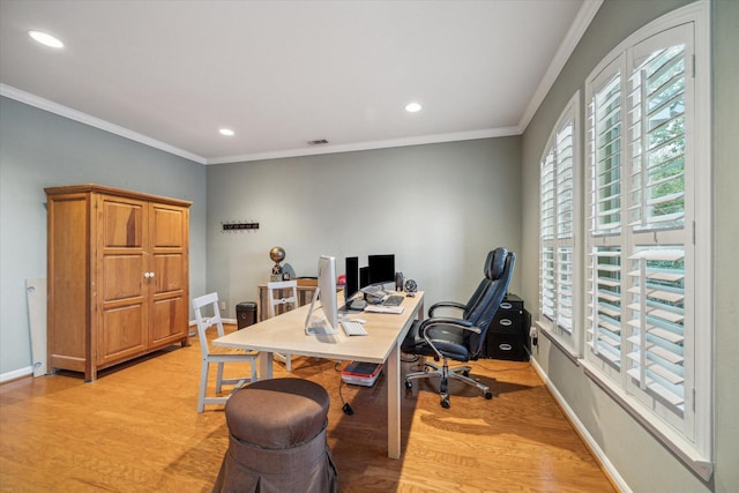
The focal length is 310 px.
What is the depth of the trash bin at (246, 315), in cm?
440.2
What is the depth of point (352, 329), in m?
1.943
